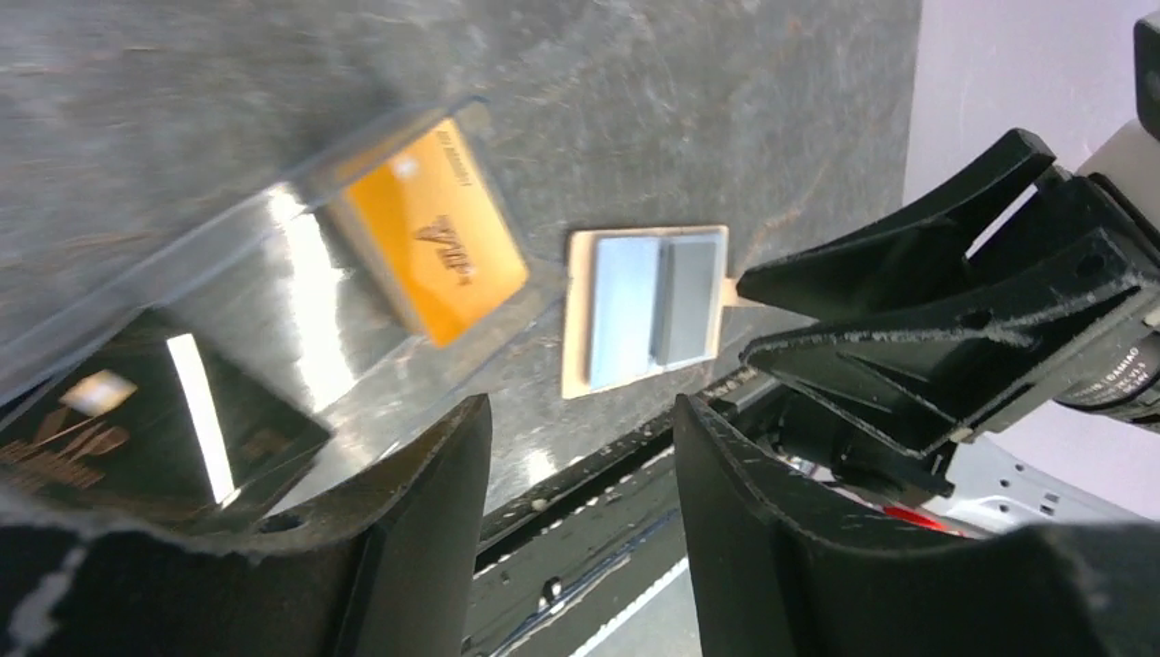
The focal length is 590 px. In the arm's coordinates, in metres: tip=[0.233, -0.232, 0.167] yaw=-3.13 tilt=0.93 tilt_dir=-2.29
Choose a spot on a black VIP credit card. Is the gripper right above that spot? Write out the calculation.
Black VIP credit card: at (155, 437)
Spot straight below the gripper: (342, 309)
Gap right in the image ≈ -0.078 m
Gap up in the image ≈ -0.021 m
Image right, in the arm's axes = (cos(yaw), sin(yaw)) = (cos(-3.13), sin(-3.13)) = (-1.000, -0.012)
Image up, in the arm's axes = (-sin(yaw), cos(yaw)) = (0.012, -1.000)
Move = gap right × image right + gap up × image up = -0.078 × (-1.000, -0.012) + (-0.021) × (0.012, -1.000) = (0.078, 0.022) m
New position = tip + move = (0.233, -0.232) + (0.078, 0.022) = (0.311, -0.210) m
Length of the move = √(0.078² + 0.022²) = 0.081 m
Lined up (within 0.02 m)? 0.081 ≥ 0.02, so no
